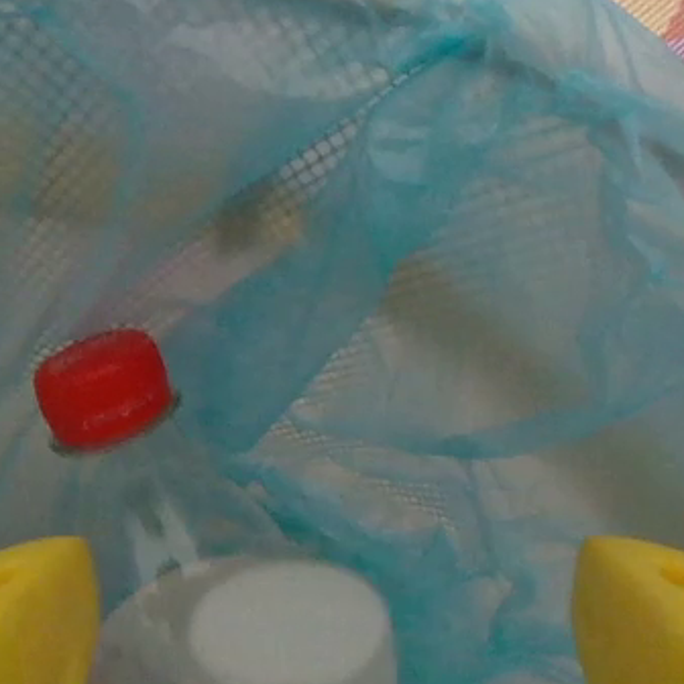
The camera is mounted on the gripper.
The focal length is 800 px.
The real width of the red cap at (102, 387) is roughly 1.2 inches.
